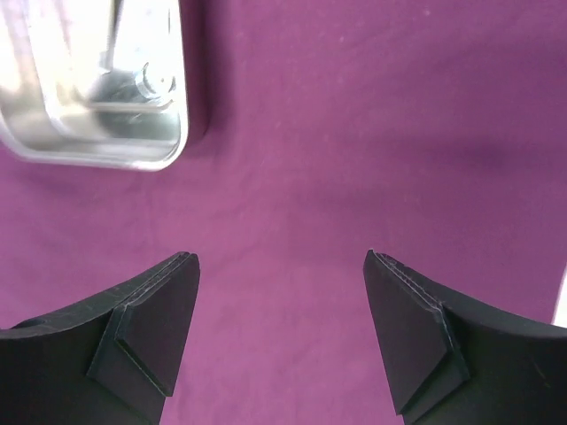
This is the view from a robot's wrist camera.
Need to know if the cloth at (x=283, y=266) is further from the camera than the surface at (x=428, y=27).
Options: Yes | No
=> Yes
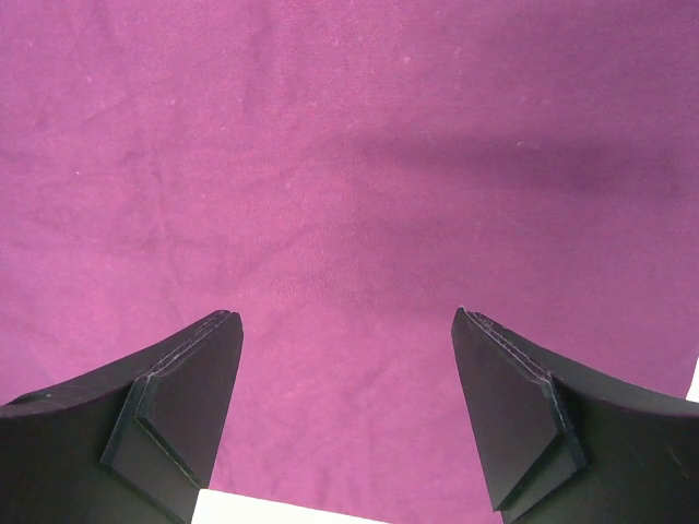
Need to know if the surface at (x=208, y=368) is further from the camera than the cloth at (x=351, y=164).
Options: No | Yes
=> No
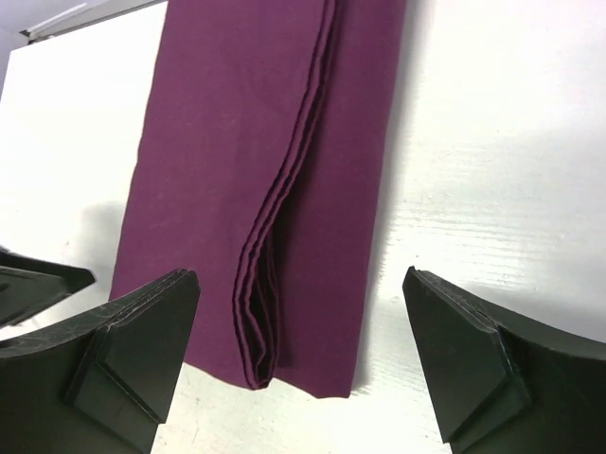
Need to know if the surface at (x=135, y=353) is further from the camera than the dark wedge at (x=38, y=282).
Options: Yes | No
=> No
